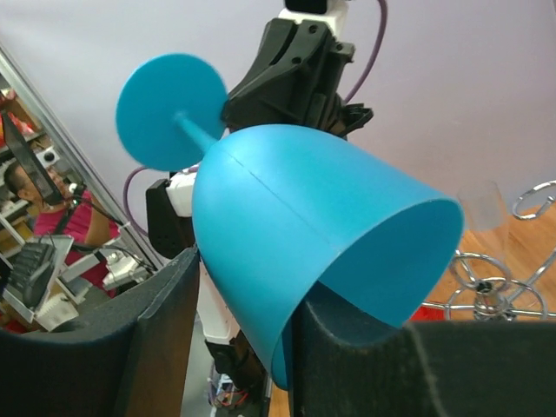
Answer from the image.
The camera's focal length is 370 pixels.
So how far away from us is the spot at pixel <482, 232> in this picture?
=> Looks like 586 millimeters.
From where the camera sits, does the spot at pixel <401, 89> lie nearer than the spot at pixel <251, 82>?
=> no
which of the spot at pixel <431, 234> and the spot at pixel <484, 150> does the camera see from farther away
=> The spot at pixel <484, 150> is deeper.
